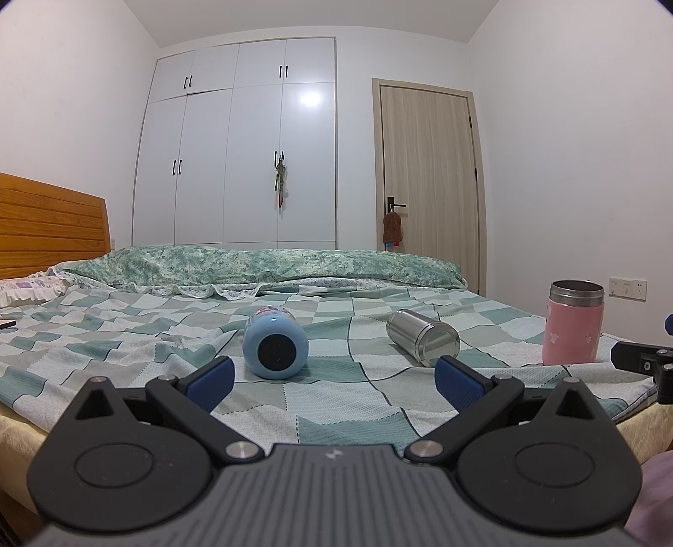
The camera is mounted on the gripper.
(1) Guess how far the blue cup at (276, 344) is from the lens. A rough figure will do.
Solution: Approximately 358 mm.
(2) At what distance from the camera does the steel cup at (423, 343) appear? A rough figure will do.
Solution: Around 393 mm.
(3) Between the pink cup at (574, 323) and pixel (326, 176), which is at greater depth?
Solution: Pixel (326, 176), I'd say.
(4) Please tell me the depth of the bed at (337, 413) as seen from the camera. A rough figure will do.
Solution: 270 mm or so.
